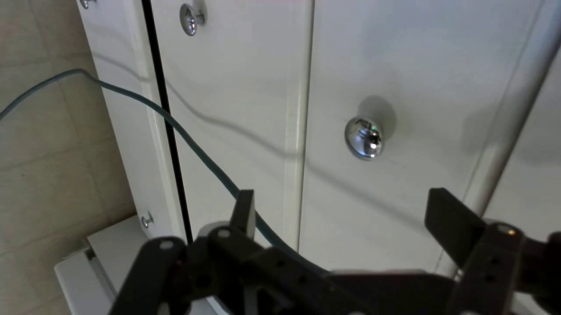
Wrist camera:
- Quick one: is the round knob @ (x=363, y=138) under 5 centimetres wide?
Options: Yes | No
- Yes
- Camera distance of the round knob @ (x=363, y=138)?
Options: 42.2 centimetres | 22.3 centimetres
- 22.3 centimetres
